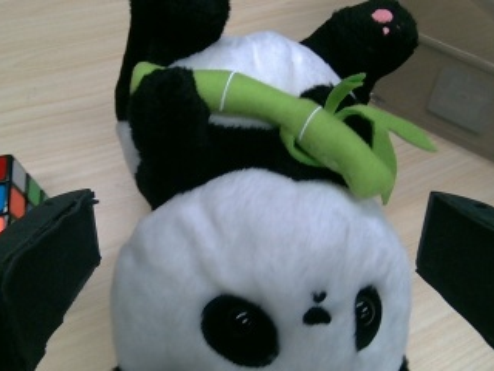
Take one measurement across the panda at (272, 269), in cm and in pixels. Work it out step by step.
Physical size ≈ 12.1 cm
Edges: (116, 269), (408, 269)
Size in the image = 408 - 116 = 292 px
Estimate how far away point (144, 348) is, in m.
0.123
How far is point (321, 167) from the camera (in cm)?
14.3
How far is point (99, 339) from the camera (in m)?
0.194
